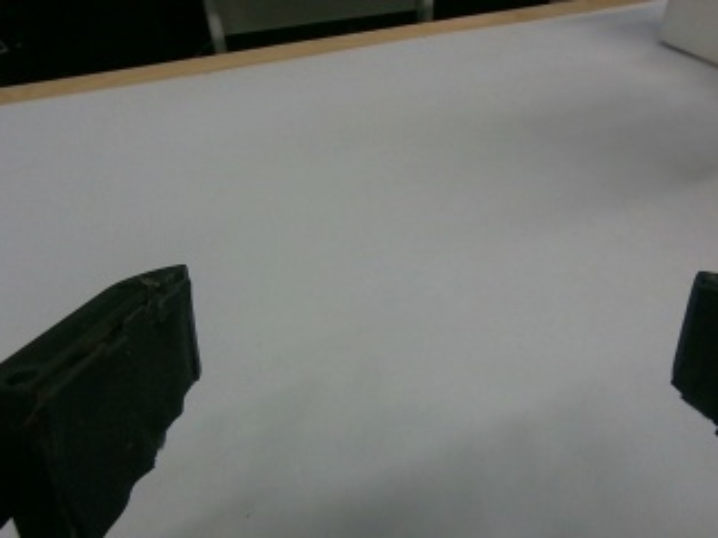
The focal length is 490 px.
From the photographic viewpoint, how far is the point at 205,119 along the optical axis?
1.112 feet

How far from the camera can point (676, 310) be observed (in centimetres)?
19.7

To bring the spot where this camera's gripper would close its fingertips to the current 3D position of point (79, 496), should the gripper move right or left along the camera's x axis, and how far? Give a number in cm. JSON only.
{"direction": "left", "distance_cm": 5.2}

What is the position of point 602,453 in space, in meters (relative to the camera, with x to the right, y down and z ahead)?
(0.080, 0.061, 0.154)

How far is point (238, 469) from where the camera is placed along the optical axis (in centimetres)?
15.7

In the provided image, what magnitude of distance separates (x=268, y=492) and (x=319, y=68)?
1.125 feet

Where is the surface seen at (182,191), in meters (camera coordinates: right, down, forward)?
(-0.096, -0.043, 0.274)

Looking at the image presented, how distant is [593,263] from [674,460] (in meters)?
0.095

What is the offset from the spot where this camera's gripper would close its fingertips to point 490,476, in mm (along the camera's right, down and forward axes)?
(24, 64, 40)

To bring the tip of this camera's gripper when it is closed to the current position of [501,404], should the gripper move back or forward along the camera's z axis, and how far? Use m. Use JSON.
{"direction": "forward", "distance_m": 0.058}

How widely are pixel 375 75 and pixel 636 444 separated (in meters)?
0.326

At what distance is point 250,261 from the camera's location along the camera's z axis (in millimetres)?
230

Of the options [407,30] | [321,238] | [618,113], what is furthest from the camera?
[407,30]

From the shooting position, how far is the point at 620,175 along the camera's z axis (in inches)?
10.74

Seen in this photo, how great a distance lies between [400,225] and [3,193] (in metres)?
0.218

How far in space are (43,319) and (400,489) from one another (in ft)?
0.527

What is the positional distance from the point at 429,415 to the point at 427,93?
0.267m

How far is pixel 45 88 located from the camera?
42.9cm

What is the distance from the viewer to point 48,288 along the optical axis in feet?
0.727

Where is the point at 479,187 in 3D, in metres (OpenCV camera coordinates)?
(0.067, -0.046, 0.268)

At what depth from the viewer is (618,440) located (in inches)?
6.19

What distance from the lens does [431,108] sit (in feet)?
1.121

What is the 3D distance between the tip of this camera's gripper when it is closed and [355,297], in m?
0.102

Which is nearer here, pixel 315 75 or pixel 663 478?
pixel 663 478

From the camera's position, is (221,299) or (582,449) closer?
(582,449)

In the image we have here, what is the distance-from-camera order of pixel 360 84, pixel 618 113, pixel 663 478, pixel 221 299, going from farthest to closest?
pixel 360 84, pixel 618 113, pixel 221 299, pixel 663 478
